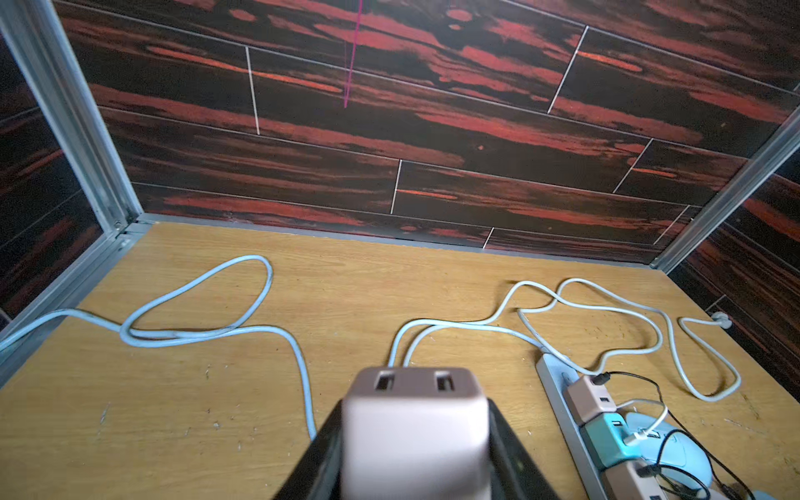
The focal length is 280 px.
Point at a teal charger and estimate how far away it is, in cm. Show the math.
Position in the image: (604, 433)
Edge pixels: (588, 450), (629, 431)
Apparent span = sqrt((629 - 588)^2 + (450 - 431)^2) = 45 px
Real span ≈ 4.7 cm
Distance from the camera = focal length * real span / apparent span = 280 * 4.7 / 45 = 29.2 cm
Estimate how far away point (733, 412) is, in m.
0.43
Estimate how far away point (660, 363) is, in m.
0.47
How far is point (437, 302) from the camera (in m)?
0.47
